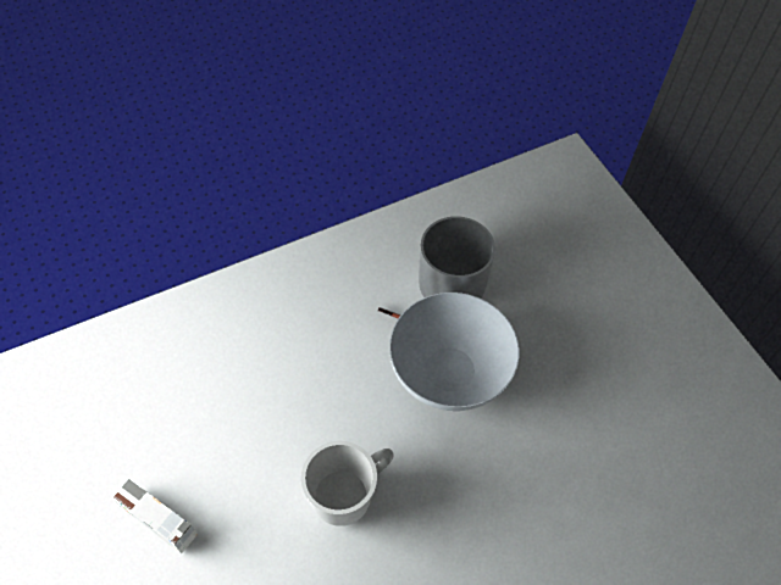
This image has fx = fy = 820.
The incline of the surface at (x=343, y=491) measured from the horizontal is 0 deg.
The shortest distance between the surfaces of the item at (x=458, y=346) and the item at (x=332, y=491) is 2.6 inches.
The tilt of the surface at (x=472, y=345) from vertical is 56 deg.
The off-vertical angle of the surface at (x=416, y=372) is 55 deg.
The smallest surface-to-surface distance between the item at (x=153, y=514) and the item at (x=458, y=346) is 10.7 inches.
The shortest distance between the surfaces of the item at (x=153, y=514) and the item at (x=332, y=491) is 4.8 inches.
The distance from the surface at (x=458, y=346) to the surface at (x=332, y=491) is 9.3 inches.
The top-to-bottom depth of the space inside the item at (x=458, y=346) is 2.2 inches.
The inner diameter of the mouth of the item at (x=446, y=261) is 3.3 inches.
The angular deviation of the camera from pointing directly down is 32 deg.
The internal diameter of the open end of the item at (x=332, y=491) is 2.8 inches.
